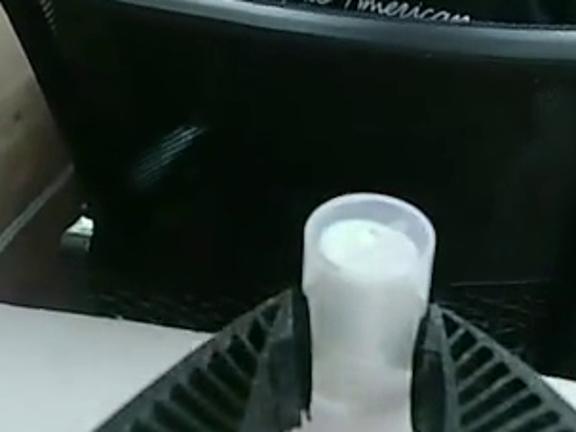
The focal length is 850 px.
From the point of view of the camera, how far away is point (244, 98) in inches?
24.14

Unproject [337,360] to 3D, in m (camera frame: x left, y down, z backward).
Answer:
(-0.008, 0.023, -0.138)

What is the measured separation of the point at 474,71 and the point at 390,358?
0.418 meters

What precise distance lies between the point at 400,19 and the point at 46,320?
29.5cm

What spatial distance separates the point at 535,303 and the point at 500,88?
9.44 inches

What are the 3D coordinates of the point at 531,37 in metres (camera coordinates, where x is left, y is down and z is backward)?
(-0.149, -0.110, -0.512)

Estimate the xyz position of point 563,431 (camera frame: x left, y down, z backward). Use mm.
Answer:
(-33, 26, -101)

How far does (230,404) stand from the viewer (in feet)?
0.360

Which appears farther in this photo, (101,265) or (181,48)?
(101,265)

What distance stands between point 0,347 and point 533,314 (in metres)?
0.425

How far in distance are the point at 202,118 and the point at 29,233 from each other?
1179 millimetres

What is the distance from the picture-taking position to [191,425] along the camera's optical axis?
104mm

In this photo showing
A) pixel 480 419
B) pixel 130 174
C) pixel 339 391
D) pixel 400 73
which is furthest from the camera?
pixel 130 174

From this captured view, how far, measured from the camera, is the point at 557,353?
2.424ft

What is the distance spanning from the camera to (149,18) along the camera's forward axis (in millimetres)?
543

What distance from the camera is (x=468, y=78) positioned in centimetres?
55.8

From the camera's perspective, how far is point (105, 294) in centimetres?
83.4

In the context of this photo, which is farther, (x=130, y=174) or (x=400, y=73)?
(x=130, y=174)

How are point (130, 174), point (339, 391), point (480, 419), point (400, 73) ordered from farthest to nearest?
1. point (130, 174)
2. point (400, 73)
3. point (339, 391)
4. point (480, 419)

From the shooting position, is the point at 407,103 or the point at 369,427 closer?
the point at 369,427

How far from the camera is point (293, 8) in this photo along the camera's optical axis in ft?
1.766

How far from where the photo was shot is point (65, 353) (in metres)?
0.546

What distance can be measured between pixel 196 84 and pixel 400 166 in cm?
15.8
